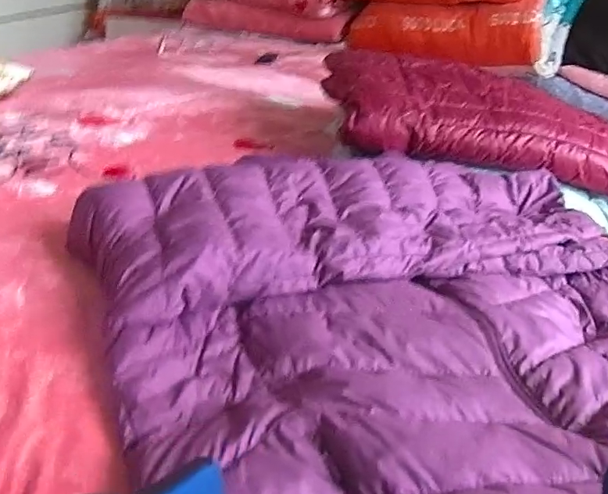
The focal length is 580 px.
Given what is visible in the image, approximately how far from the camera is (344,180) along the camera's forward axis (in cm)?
50.3

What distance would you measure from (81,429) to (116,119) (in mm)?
609

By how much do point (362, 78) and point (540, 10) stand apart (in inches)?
35.32

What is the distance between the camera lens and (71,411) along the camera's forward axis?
1.016ft

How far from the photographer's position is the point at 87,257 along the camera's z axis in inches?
17.39

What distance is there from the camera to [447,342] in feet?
1.205

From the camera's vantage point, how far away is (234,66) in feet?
4.118

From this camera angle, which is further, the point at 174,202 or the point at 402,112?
the point at 402,112

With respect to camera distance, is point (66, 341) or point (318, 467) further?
point (66, 341)

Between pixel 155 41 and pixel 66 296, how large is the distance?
1.377 metres

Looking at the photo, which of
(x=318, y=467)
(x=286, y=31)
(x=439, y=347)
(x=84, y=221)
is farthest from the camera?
(x=286, y=31)

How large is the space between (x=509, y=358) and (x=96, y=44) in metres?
1.507

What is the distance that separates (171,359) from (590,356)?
11.49 inches

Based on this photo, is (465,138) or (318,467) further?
(465,138)

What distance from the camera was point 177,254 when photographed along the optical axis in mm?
374

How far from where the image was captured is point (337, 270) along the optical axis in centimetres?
40.6

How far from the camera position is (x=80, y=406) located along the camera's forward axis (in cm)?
31.5

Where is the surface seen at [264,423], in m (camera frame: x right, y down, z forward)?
(-0.021, 0.087, 0.285)

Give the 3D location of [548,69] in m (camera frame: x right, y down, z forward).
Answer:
(0.593, -0.467, 1.345)

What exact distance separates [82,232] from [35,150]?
1.015 feet

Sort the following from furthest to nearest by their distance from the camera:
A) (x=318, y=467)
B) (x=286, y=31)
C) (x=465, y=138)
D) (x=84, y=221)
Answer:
(x=286, y=31) > (x=465, y=138) > (x=84, y=221) > (x=318, y=467)

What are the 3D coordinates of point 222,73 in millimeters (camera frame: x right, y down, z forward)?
(-176, -355, 1163)

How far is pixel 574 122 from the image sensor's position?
2.226ft
